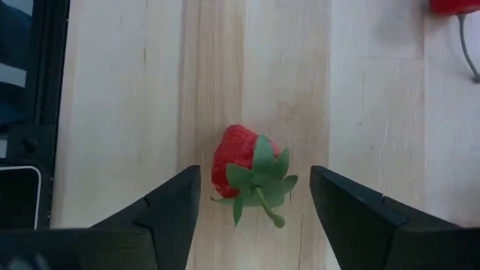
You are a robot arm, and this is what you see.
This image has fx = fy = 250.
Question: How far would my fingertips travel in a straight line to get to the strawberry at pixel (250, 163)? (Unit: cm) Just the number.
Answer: 2.1

